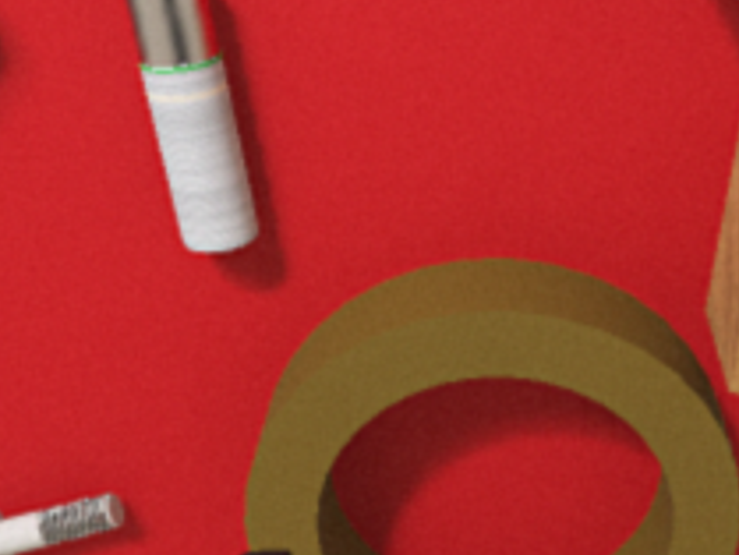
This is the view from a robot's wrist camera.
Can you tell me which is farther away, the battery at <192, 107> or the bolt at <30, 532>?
The bolt

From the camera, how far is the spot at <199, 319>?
285 mm

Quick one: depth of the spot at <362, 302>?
274 mm

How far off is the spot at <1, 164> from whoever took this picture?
273 mm

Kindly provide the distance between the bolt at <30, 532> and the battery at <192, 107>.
109 mm

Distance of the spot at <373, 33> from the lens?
254 mm

